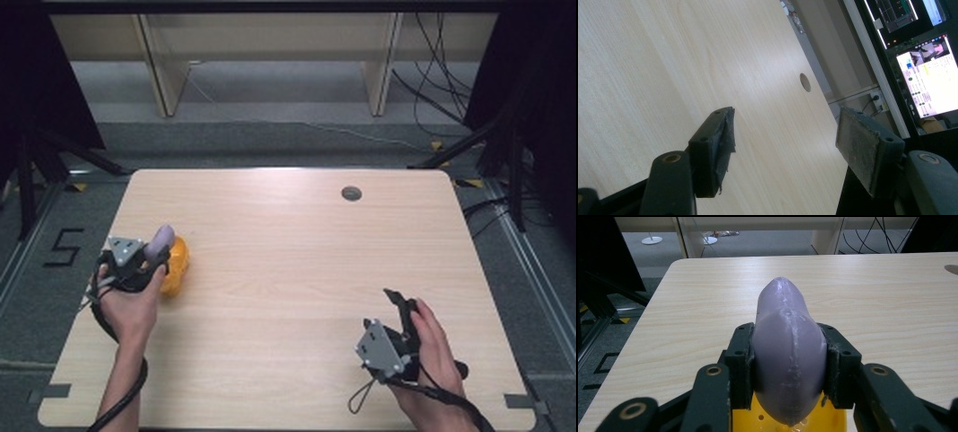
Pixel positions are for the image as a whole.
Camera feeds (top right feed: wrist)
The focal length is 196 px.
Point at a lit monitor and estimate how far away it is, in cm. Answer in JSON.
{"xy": [932, 75], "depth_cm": 124.9}
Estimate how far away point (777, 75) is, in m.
0.386
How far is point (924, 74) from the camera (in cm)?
126.7
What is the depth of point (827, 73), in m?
1.874
